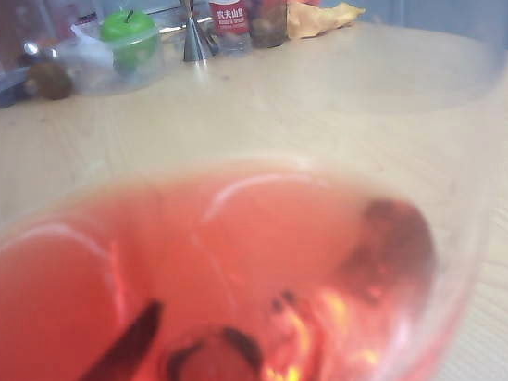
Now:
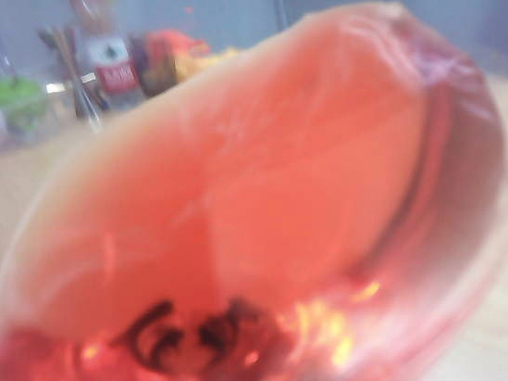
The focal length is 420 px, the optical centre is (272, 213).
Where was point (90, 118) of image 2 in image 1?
[197, 62]
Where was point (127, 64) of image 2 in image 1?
[239, 5]
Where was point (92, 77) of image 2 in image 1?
[207, 18]
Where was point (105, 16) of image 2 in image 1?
out of view
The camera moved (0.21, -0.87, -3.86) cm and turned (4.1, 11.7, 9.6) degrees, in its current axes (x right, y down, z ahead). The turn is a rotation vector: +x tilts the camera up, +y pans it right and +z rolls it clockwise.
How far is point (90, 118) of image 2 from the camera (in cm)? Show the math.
Match in image 1: (197, 62)
Lens distortion: small
Corrected for the turn = (197, 62) rotated by (-4.1, -11.7, -9.6) degrees = (84, 109)
Disparity in y = 109 - 118 = -9 px, too small to triangulate
Estimated depth ≈ 85.3 cm
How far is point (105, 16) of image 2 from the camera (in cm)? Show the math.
Match in image 1: out of view, so can't triangulate
Estimated depth ≈ 84.0 cm
